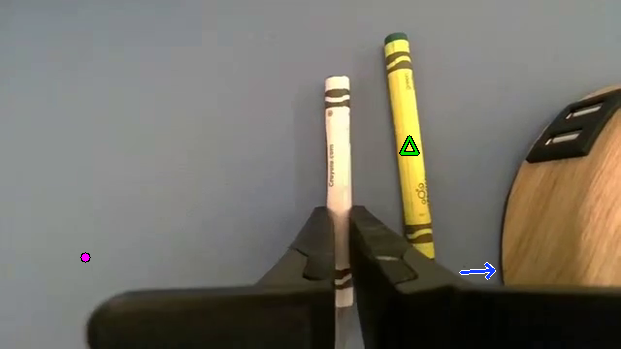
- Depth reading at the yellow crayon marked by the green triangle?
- 0.107 m
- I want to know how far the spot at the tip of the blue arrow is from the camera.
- 0.112 m
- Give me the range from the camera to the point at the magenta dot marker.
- 0.102 m
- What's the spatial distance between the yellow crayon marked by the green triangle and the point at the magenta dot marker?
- 0.114 m
